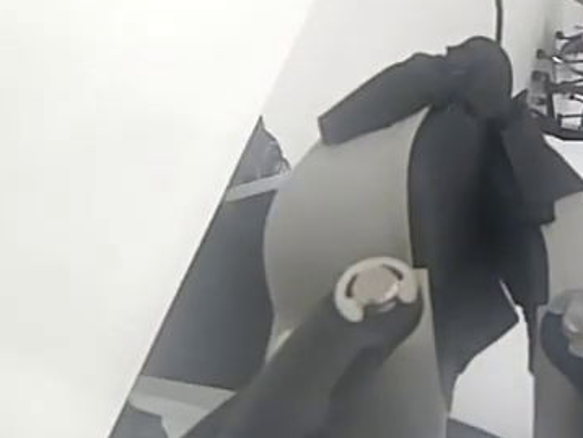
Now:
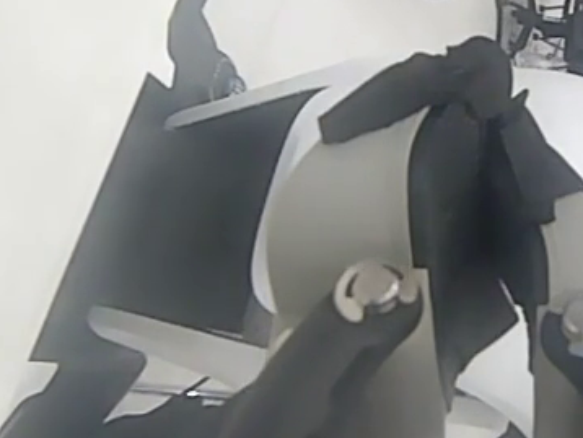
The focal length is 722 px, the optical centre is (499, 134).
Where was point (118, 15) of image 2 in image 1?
[239, 72]
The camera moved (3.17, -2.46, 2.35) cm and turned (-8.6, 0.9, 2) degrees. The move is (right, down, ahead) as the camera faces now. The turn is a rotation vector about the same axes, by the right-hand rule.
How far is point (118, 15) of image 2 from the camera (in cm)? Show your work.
Same point in image 1: (239, 72)
Lens distortion: small
With the camera's turn undone = (239, 72) rotated by (8.6, -0.9, -2) degrees = (216, -30)
Parallax in x = 216 − 118 = 98 px
Pixels from centre = 216 − 499 = -283 px
Depth = (focal length × move right − pixels from centre × move ahead) ÷ parallax = (722 × 3.17 − (-283) × 2.35) ÷ 98 = (2288.74 − (-665.05)) ÷ 98 = 2953.79 ÷ 98 = 30.1 cm
